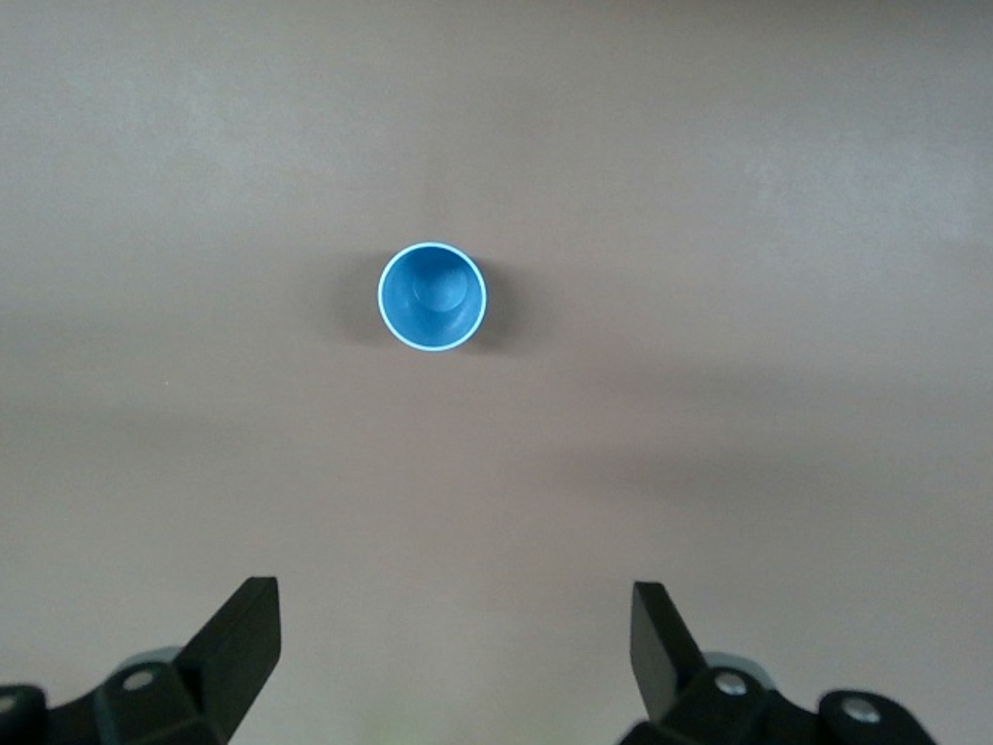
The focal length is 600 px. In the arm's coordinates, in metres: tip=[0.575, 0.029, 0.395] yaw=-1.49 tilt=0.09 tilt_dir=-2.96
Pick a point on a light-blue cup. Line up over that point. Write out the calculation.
Light-blue cup: at (432, 287)
Where the gripper would land: (479, 350)
Error right in the image ≈ -0.041 m
Error up in the image ≈ 0.058 m
Image right, in the arm's axes = (cos(yaw), sin(yaw)) = (cos(-1.49), sin(-1.49)) = (0.081, -0.997)
Image up, in the arm's axes = (-sin(yaw), cos(yaw)) = (0.997, 0.081)
Move = error right · image right + error up · image up = -0.041 · (0.081, -0.997) + 0.058 · (0.997, 0.081) = (0.055, 0.046) m
New position = tip + move = (0.575, 0.029) + (0.055, 0.046) = (0.630, 0.075) m
Length of the move = √(0.055² + 0.046²) = 0.072 m
Lined up before moving (within 0.02 m)? 0.072 ≥ 0.02, so no
